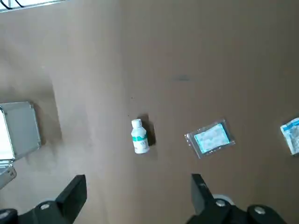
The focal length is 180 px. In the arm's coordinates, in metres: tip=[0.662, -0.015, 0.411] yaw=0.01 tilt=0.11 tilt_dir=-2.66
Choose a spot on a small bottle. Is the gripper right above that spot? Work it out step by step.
Small bottle: at (140, 138)
Going straight down, the gripper lands at: (160, 108)
Error right in the picture ≈ -0.058 m
Error up in the picture ≈ -0.079 m
Picture right, in the arm's axes = (cos(yaw), sin(yaw)) = (cos(0.01), sin(0.01)) = (1.000, 0.010)
Picture up, in the arm's axes = (-sin(yaw), cos(yaw)) = (-0.010, 1.000)
Move = error right × picture right + error up × picture up = -0.058 × (1.000, 0.010) + (-0.079) × (-0.010, 1.000) = (-0.057, -0.080) m
Target = tip + move = (0.662, -0.015) + (-0.057, -0.080) = (0.605, -0.095) m
Length of the move = √((-0.057)² + (-0.080)²) = 0.098 m
Lined up (within 0.02 m)? 0.098 ≥ 0.02, so no
